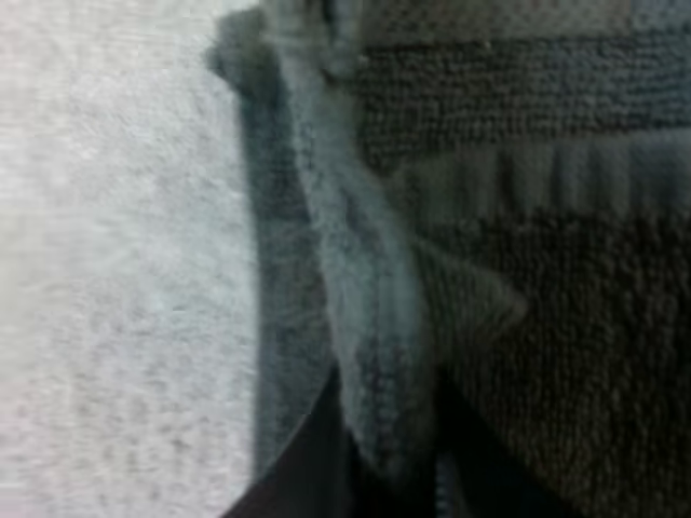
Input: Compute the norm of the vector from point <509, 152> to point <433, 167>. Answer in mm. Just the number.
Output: 15
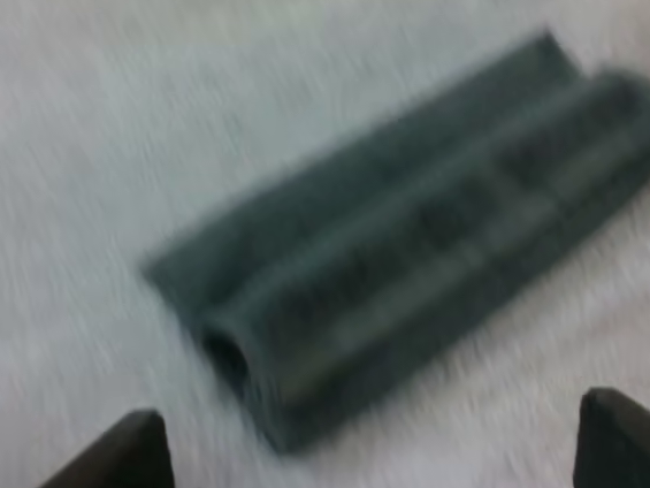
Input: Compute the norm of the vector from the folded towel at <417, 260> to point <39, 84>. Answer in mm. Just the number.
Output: 208
